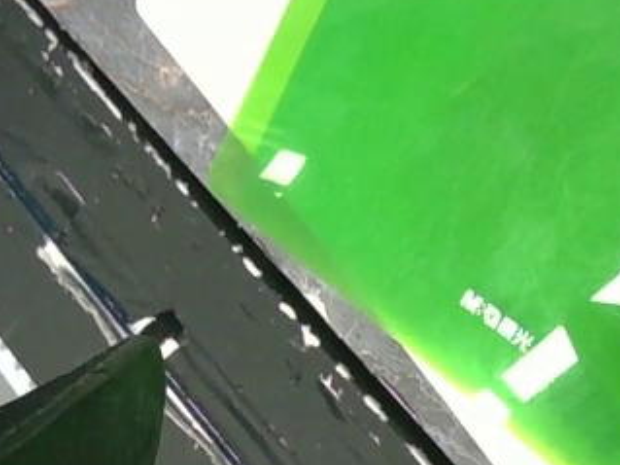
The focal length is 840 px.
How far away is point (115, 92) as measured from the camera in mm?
336

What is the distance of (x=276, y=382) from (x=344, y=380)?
28mm

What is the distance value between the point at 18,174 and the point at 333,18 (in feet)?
0.53

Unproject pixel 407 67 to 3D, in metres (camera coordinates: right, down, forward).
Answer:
(0.031, -0.051, 0.258)

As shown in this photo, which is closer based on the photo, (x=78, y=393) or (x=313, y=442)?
(x=78, y=393)

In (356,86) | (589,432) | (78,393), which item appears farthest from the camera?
(356,86)

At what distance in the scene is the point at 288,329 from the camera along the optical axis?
0.30 metres

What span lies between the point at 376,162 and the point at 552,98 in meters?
0.06

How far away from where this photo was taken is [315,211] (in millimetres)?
277

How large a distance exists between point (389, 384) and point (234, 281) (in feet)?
0.23

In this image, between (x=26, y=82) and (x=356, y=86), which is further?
(x=26, y=82)

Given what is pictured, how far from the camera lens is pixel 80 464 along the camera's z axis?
115 millimetres

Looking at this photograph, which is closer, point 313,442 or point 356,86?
point 356,86

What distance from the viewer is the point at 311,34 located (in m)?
0.28

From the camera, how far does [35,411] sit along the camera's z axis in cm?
10.9

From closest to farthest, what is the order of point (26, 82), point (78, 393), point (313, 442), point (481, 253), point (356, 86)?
point (78, 393)
point (481, 253)
point (356, 86)
point (313, 442)
point (26, 82)

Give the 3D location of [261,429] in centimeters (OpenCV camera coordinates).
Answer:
(-1.7, 7.2, 31.0)

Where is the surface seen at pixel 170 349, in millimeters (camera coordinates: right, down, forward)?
(-52, 45, 327)

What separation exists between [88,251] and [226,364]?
7.7 centimetres

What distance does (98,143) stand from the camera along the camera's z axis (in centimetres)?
34.0

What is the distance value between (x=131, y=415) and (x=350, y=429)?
166mm

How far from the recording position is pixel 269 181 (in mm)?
288

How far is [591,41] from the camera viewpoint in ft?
0.73
